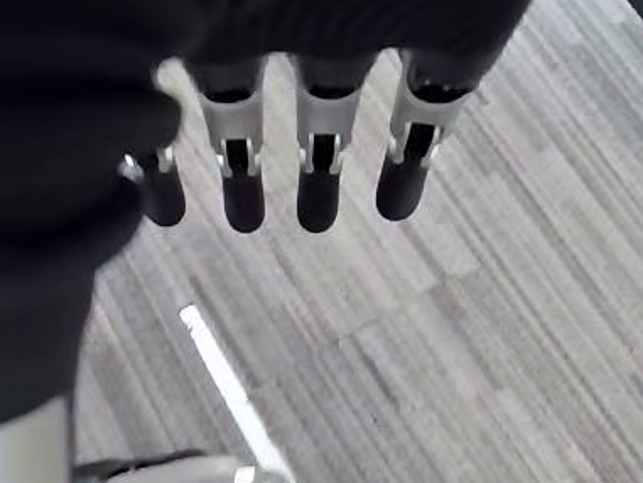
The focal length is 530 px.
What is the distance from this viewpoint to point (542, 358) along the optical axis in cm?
63.5

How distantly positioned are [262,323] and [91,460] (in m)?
0.228

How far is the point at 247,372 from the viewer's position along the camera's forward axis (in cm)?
56.8

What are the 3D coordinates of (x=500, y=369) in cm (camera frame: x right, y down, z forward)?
(21.5, 15.3, 62.0)

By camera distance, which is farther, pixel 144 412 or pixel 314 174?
pixel 144 412

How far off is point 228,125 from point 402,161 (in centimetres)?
5.2

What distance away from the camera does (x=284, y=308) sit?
605 mm

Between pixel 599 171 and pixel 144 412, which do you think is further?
pixel 599 171

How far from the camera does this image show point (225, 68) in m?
0.138

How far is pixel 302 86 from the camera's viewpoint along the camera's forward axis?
0.486ft

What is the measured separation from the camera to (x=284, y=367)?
0.577 m

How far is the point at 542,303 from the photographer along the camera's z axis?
66.5cm

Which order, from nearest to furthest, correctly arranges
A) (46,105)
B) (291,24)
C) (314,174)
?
(46,105) < (291,24) < (314,174)

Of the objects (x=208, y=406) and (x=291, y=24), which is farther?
(x=208, y=406)

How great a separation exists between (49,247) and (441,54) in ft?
0.228

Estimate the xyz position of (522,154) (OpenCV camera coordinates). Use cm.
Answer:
(26.8, -11.2, 74.6)

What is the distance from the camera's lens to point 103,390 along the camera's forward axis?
0.534 meters

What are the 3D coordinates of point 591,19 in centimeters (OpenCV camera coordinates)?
(39.7, -31.9, 85.9)

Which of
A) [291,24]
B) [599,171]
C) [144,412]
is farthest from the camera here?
[599,171]

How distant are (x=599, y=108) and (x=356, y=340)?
0.497 m

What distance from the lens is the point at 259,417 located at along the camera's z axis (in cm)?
55.0

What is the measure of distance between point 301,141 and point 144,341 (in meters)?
0.457

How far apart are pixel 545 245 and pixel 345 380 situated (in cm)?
32.3
